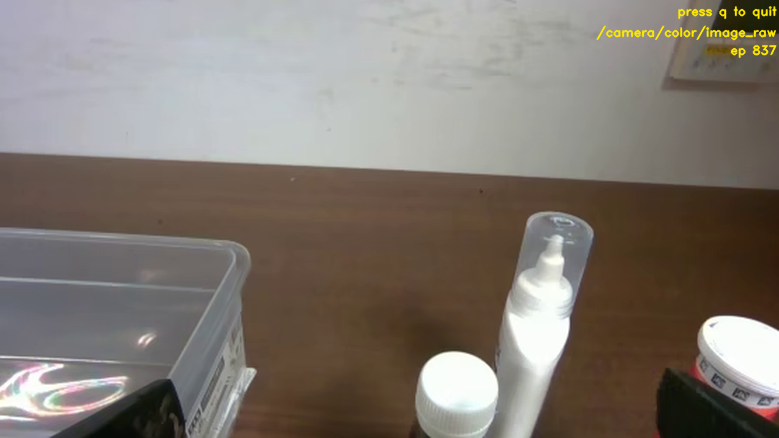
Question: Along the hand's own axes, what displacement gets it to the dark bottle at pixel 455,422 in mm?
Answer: right: 19 millimeters / down: 52 millimeters / forward: 45 millimeters

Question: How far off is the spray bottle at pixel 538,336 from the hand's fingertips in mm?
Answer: 133 millimeters

